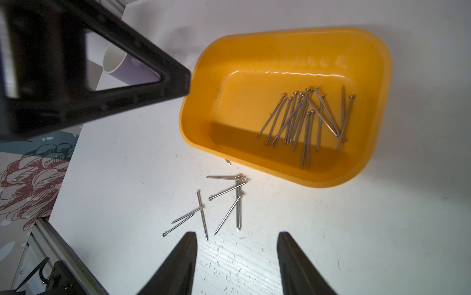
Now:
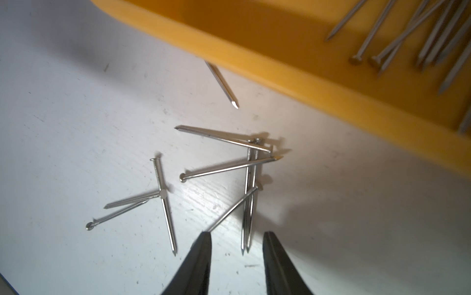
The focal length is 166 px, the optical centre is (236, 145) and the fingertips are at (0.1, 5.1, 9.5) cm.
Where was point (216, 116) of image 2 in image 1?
[223, 169]
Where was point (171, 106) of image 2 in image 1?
[204, 168]
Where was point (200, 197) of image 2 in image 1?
[218, 208]
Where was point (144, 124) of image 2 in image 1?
[193, 178]
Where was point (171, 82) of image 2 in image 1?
[204, 158]
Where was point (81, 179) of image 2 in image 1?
[160, 210]
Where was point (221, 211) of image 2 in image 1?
[226, 212]
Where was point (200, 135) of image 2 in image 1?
[216, 178]
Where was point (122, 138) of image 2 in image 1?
[182, 185]
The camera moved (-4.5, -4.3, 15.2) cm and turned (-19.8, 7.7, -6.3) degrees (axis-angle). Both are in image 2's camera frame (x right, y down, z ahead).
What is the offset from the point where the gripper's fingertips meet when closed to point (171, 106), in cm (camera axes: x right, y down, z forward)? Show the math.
Same point in image 1: (204, 168)
Lens distortion: small
Without the rotation = (204, 168) rotated by (19.8, -7.7, 6.3) degrees = (180, 105)
Shift in x = 180 - 171 = 9 px, too small to triangulate
Depth: about 12.3 cm
Right of the camera: about -4.8 cm
Down from the camera: about -2.7 cm
Offset = (right, down, depth) - fingertips = (-4.8, -2.7, 12.3) - (0.1, 5.1, 9.5) = (-4.9, -7.8, 2.8) cm
Between the fingers? no
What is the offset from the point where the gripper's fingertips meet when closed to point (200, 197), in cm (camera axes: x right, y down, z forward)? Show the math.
Same point in image 1: (218, 208)
Lens distortion: small, but non-square pixels can throw off triangulation
Depth: about 12.1 cm
Right of the camera: about -2.6 cm
Down from the camera: about 3.5 cm
Offset = (right, down, depth) - fingertips = (-2.6, 3.5, 12.1) - (0.1, 5.1, 9.5) = (-2.7, -1.6, 2.6) cm
Between the fingers? no
